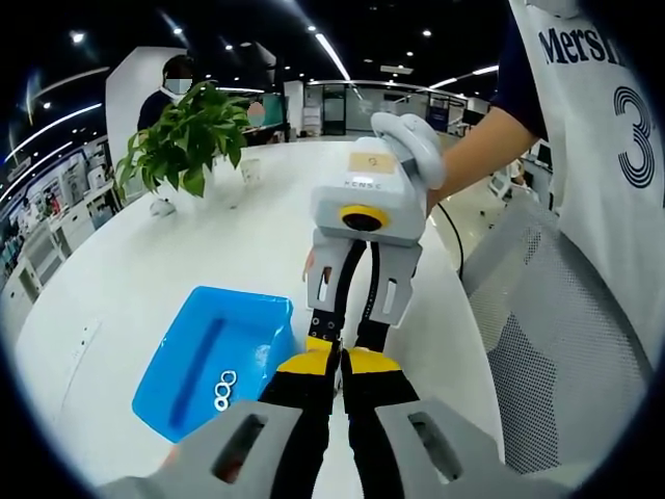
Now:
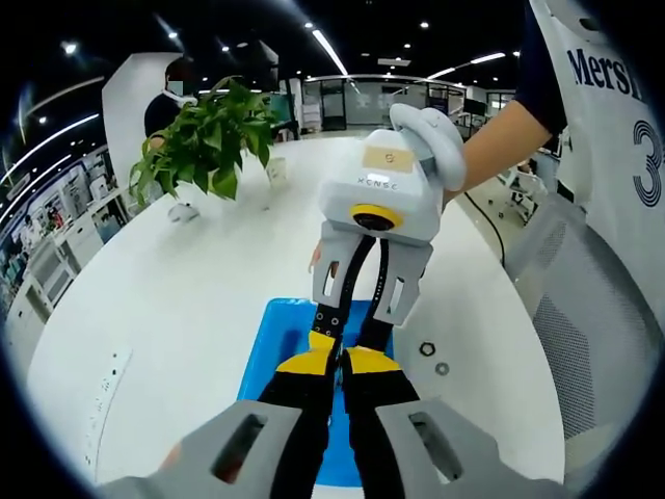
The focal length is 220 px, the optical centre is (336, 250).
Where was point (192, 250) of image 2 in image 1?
[163, 242]
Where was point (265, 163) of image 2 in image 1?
[236, 164]
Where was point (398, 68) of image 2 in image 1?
[400, 75]
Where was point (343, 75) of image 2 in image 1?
[345, 80]
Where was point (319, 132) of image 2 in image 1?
[318, 136]
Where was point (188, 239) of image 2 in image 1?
[162, 232]
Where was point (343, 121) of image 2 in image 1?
[343, 126]
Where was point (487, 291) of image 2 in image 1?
[432, 301]
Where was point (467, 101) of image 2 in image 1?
[466, 112]
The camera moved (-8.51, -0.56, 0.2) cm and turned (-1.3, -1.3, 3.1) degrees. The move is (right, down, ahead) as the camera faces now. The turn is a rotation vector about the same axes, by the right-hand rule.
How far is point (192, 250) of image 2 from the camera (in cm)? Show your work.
In image 1: (163, 242)
Lens distortion: too large to triangulate
Depth by eye ≈ 39.8 cm
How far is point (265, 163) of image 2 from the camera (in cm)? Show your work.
In image 1: (236, 164)
Lens distortion: too large to triangulate
Depth by eye ≈ 50.7 cm
